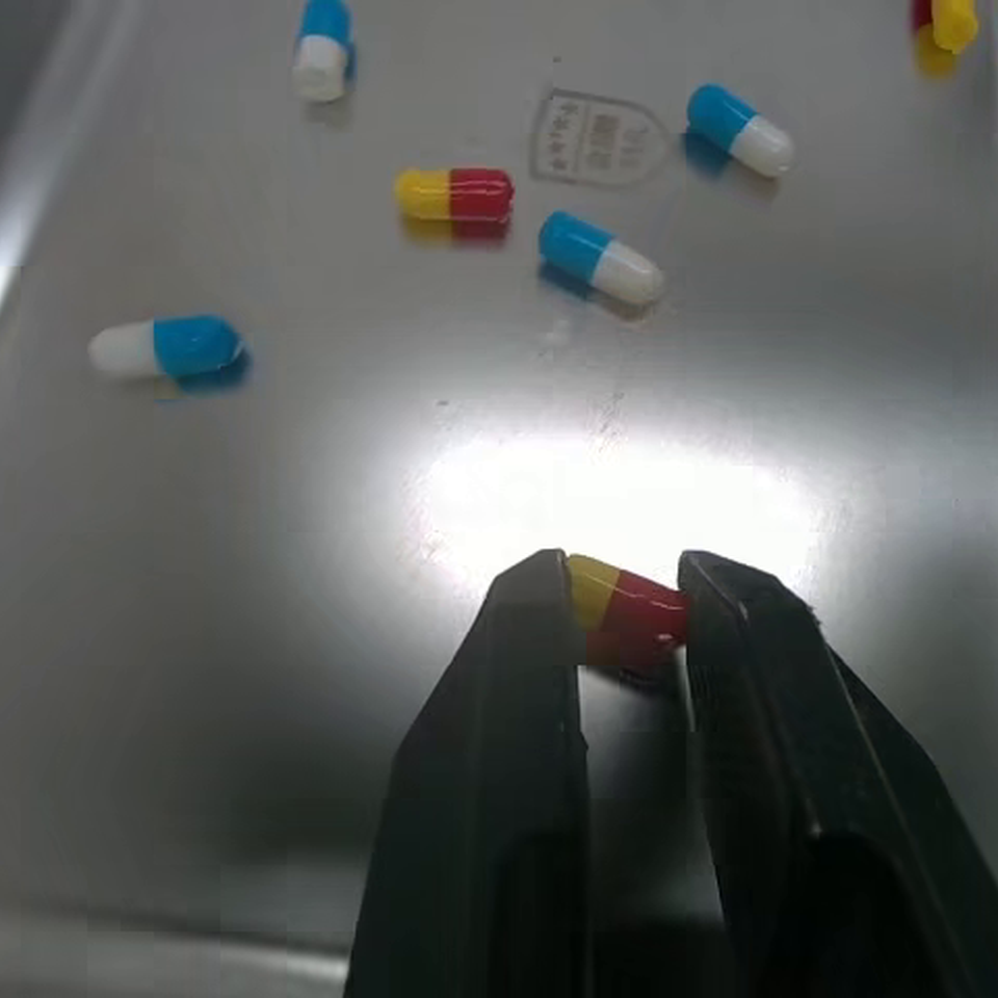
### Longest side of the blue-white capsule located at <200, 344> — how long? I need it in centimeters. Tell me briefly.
Tip to tip, the blue-white capsule located at <200, 344> measures about 2.0 cm.

